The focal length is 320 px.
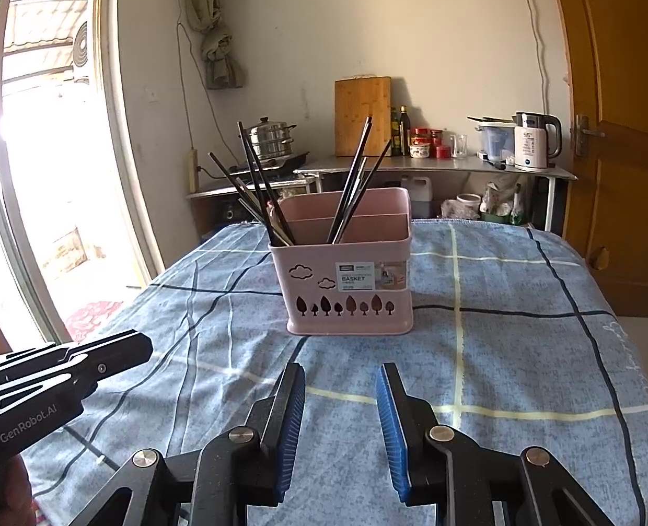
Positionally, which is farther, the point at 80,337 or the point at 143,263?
the point at 80,337

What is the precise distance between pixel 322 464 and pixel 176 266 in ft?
1.734

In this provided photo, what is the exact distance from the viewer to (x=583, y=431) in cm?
17.2

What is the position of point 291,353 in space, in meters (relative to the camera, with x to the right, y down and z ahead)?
(-0.035, 0.097, 0.336)

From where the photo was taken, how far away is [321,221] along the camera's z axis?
0.357m

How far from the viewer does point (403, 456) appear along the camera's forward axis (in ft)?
0.232

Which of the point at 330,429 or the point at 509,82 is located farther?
the point at 509,82

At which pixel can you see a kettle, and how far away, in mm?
[536,143], 990 mm

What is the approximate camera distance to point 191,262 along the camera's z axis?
0.625 meters

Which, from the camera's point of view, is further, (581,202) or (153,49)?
(153,49)

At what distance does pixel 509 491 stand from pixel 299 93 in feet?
6.381

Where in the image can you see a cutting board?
(362, 115)

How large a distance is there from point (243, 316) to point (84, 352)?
11.28 inches

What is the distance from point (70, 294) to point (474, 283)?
3474 mm

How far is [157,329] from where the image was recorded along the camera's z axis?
0.416 m

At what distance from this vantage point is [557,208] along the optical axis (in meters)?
1.188

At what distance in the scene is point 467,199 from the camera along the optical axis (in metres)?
1.561

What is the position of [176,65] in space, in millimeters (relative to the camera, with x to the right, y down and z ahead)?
(-803, -1089, 1372)

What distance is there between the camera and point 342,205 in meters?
0.305

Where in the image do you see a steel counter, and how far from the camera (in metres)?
(445,164), 1.281 metres
